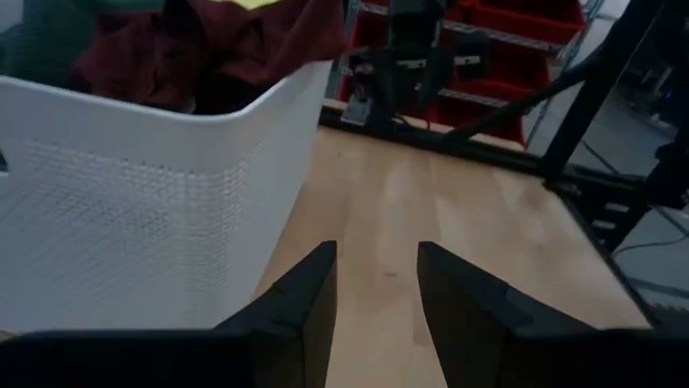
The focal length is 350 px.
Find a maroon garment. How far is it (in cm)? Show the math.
Position in the image: (209, 52)
Edge pixels: (82, 57), (337, 57)
Span in pixels = 337 − 82 = 255 px
Actual span ≈ 17.3 cm
Distance from the camera = focal length × actual span ÷ span in pixels = 350 × 17.3 ÷ 255 = 23.7 cm
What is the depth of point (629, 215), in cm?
76.8
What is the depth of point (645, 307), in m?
0.443
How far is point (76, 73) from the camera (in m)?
0.228
